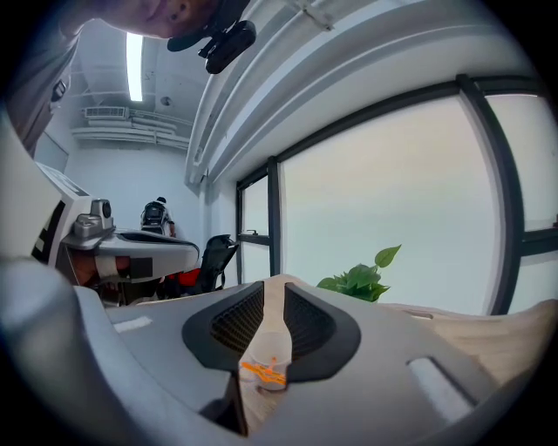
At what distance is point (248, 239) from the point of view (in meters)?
1.64

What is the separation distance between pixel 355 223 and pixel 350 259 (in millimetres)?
226

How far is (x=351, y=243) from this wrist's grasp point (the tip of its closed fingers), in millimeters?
790

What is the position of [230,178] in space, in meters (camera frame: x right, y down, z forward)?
(-0.686, -0.616, 1.745)

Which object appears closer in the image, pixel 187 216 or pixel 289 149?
pixel 289 149

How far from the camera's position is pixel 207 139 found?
6.915 feet

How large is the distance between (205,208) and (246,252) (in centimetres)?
111.8

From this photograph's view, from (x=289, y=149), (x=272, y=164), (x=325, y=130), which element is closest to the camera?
(x=325, y=130)

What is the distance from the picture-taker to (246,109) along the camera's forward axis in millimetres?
855

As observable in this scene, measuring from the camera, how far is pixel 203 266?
110.7 centimetres

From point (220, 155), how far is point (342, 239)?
1664 mm

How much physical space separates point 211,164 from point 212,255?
57.01 inches

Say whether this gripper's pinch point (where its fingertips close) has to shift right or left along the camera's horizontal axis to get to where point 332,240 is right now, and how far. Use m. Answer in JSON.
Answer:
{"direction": "right", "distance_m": 0.369}

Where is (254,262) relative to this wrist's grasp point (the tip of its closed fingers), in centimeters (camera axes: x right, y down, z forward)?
(-30.6, 45.8, 147.8)

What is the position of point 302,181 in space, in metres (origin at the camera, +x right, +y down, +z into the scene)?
(0.190, -0.335, 1.063)

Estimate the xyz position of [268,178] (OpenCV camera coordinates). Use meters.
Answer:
(-0.111, -0.434, 1.268)

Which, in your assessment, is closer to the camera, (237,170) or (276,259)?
(276,259)

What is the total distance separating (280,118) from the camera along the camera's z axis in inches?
30.89

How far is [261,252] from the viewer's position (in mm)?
1461

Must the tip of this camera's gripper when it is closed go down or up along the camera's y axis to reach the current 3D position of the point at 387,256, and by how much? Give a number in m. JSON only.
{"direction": "down", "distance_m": 0.033}

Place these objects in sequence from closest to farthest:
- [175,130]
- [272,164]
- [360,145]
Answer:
[360,145] < [272,164] < [175,130]

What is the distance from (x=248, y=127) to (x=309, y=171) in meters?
0.72

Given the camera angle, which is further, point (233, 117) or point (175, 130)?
point (175, 130)

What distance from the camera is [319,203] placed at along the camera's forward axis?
0.94 metres

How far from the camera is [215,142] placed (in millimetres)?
1175

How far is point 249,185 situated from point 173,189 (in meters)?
1.64

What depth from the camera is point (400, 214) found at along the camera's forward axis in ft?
1.75
